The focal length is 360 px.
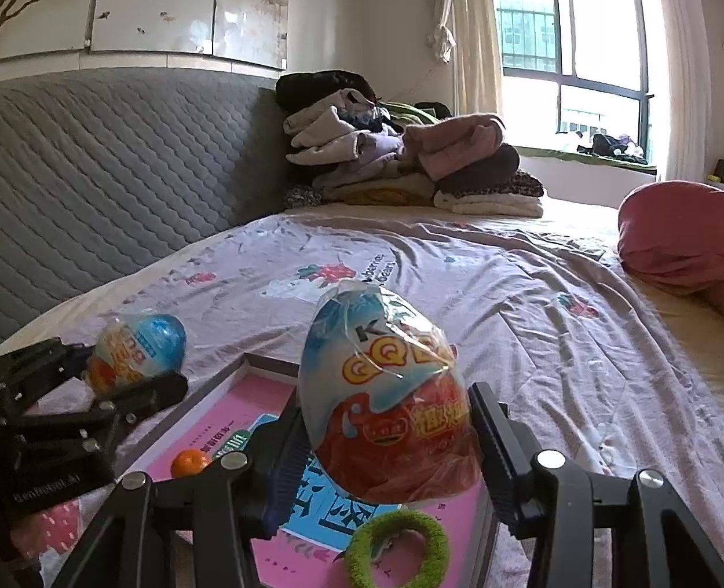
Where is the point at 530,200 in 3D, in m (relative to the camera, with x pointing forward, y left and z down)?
(1.099, -0.576, -0.327)

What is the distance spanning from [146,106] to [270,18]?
111.6 centimetres

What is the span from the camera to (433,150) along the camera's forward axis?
3.799 feet

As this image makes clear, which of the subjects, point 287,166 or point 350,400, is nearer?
point 350,400

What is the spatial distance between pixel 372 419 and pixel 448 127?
123.4 cm

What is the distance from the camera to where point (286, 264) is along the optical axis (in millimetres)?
718

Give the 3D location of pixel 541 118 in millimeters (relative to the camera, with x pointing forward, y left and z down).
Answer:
(2735, -1647, -1665)

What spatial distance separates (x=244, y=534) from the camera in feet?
0.21

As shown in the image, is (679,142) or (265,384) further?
(679,142)

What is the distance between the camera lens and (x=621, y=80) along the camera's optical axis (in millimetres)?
2217

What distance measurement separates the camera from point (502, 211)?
1.11 meters

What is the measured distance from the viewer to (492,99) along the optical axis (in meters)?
2.15

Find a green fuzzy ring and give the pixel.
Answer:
(398, 561)

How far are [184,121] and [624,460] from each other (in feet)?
4.18

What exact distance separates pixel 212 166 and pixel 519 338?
105.8 centimetres

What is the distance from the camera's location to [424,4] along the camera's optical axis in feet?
6.89

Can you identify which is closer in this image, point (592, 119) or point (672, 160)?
point (672, 160)

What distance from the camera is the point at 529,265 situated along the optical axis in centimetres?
66.5
